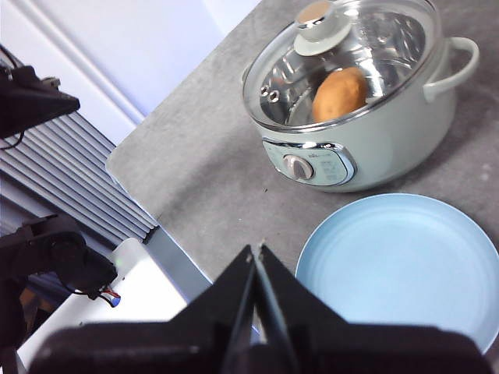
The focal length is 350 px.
The lateral offset of the steamer at <367, 149> from the gripper fingertips is 12.0 cm right.
The lateral offset of the plate at <405, 264> from the gripper fingertips is 15.8 cm right.
In the gripper's frame, the plate at <405, 264> sits relative to its pointing line, up or down, at 13.9 cm down.
In the gripper's forward direction, the gap from the tips to the steamer at <367, 149> measures 24.9 cm.
